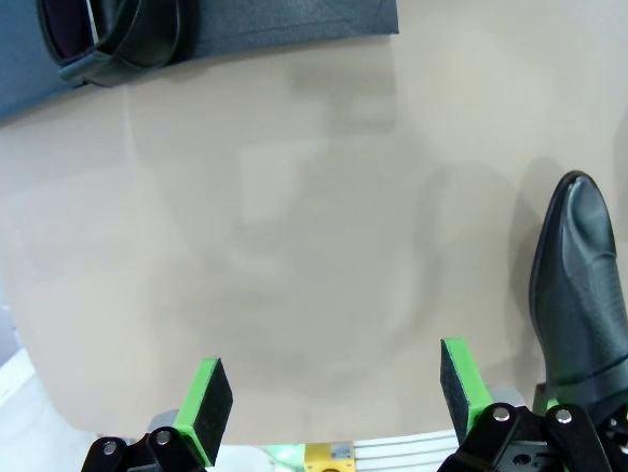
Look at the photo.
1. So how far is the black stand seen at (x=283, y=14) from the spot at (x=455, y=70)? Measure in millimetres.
Close to 145 millimetres.
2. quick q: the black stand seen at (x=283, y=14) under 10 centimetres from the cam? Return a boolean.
False
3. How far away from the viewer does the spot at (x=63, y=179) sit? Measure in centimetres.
It's 31.9 centimetres away.
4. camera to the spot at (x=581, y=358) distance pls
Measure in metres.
It's 0.238 metres away.
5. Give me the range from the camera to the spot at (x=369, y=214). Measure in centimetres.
The spot at (x=369, y=214) sits about 31.5 centimetres away.
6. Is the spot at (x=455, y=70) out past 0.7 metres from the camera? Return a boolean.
False
